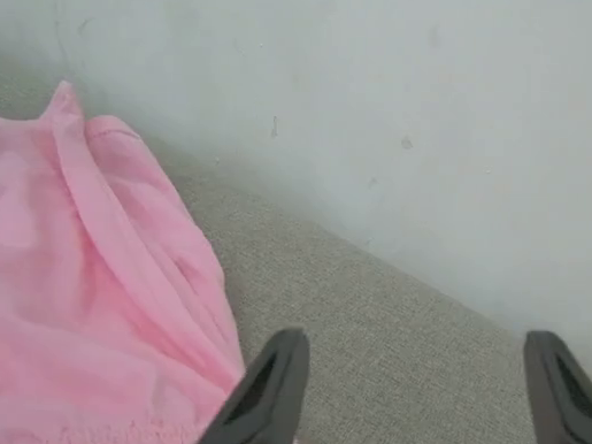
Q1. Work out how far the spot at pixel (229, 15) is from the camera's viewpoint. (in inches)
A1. ~20.7 inches.

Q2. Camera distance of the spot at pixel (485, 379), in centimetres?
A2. ~32.6 centimetres.

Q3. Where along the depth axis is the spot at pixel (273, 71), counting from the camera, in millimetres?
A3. ~527 millimetres.

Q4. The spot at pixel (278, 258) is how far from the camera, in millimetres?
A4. ~375 millimetres.

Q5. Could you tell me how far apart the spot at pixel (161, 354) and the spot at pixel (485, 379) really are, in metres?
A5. ~0.190 metres.

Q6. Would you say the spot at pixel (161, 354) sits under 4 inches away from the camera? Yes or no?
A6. No.

